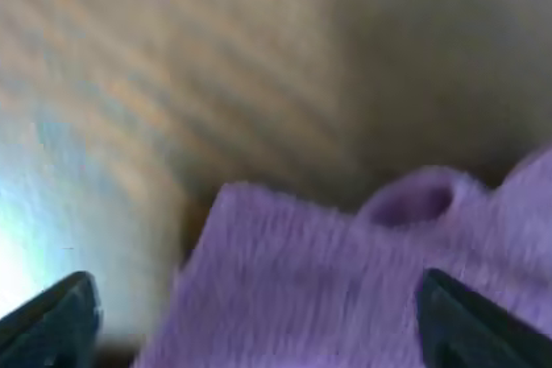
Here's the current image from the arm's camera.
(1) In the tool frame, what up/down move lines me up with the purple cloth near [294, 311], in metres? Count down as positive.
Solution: 0.021
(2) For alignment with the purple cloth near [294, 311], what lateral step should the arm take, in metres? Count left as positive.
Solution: -0.012
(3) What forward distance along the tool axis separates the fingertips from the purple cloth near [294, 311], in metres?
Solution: 0.018
